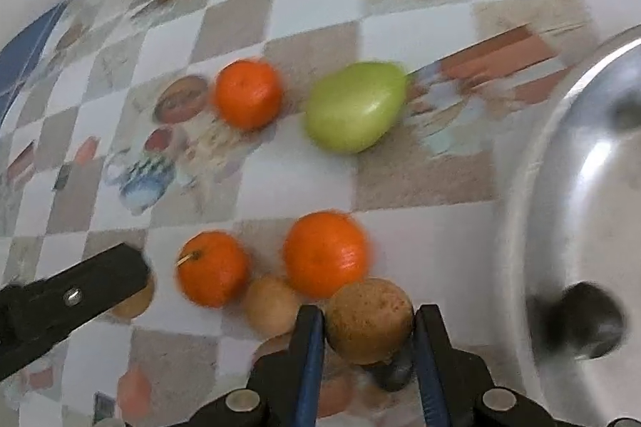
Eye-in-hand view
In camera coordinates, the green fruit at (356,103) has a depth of 0.19 metres.
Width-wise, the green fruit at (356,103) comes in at 0.04 metres.
